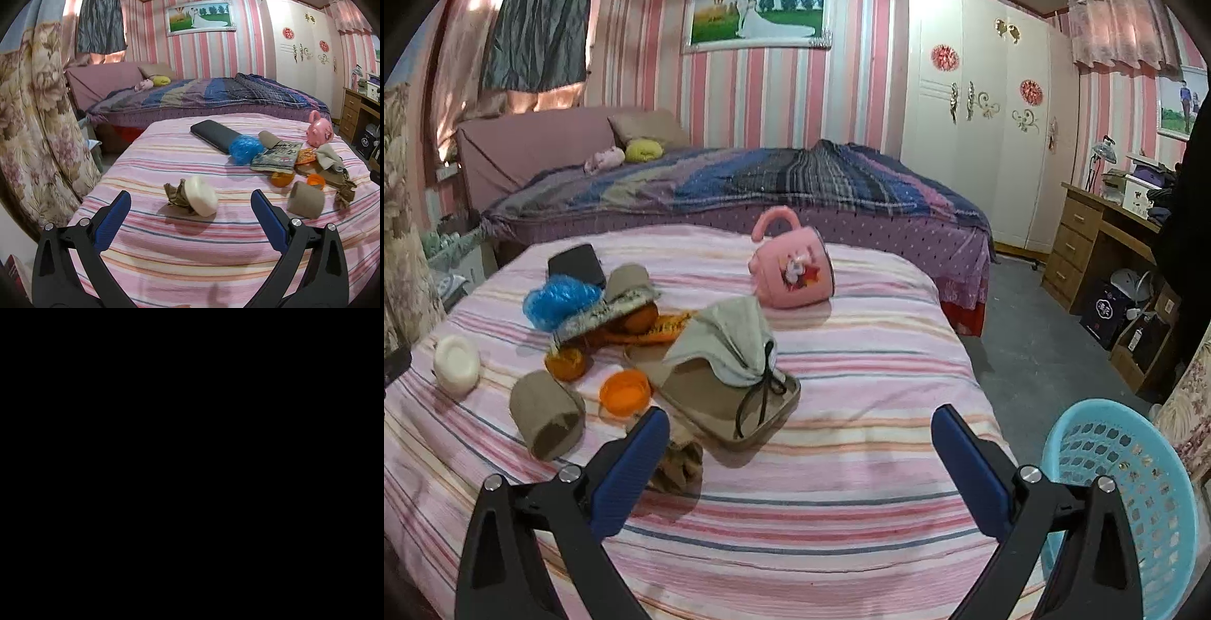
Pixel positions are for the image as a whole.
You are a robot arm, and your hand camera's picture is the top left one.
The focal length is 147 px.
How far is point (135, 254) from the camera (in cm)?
13.9
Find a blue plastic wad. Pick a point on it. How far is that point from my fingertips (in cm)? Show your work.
Where the fingertips would meet: at (189, 189), depth ≈ 13.1 cm
Blue plastic wad: at (244, 148), depth ≈ 25.7 cm
Forward = object depth - fingertip depth = 25.7 - 13.1 = 12.6 cm
Right of the fingertips ≈ 10.1 cm
Down from the fingertips ≈ -4.0 cm
Distance = √(forward² + right² + down²) = √(12.6² + 10.1² + (-4.0)²) = 16.6 cm
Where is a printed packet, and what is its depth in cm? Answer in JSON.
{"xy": [276, 156], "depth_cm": 24.1}
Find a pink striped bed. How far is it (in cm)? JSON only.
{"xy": [190, 249], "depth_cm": 14.7}
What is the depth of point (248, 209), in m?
0.19
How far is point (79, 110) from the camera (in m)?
1.09
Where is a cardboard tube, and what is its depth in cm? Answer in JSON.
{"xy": [305, 202], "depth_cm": 14.4}
